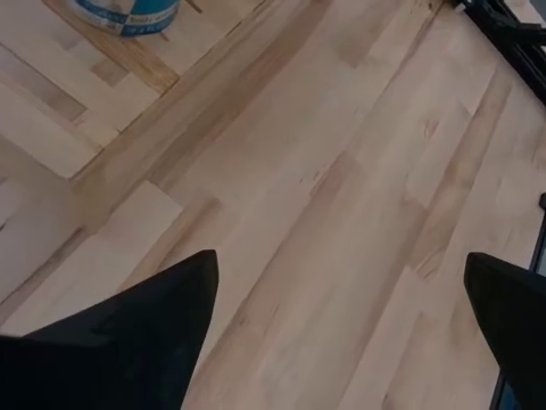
The lateral shift required before the jaws line up with the blue can at column 129, row 17 is 9 cm left.
The fingertips would draw level with the blue can at column 129, row 17 after a forward move of 8 cm.
In the wrist camera image, the vertical offset of the blue can at column 129, row 17 from the gripper's pointing line is 8 cm up.
